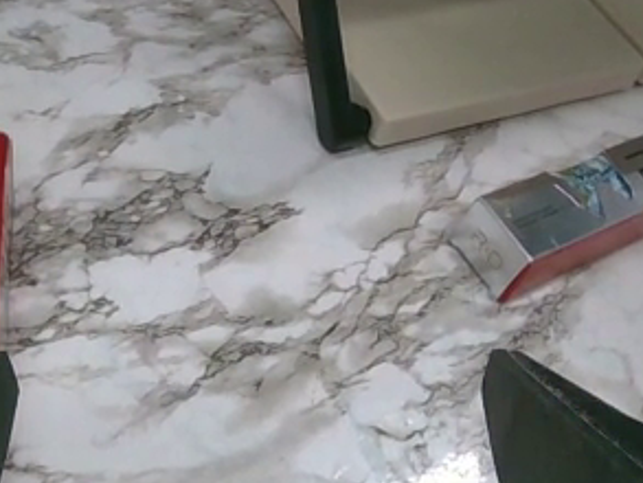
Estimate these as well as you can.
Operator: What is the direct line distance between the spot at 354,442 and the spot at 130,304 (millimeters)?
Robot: Somewhere around 129 millimeters.
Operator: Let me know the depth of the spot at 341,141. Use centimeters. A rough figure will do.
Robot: It's 51 centimeters away.
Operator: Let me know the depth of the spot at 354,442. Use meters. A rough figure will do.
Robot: Estimated at 0.41 meters.
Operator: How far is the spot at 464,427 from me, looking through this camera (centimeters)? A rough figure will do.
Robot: Roughly 44 centimeters from the viewpoint.
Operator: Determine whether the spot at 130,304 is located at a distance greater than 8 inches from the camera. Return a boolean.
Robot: True
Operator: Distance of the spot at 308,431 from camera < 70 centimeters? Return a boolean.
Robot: True
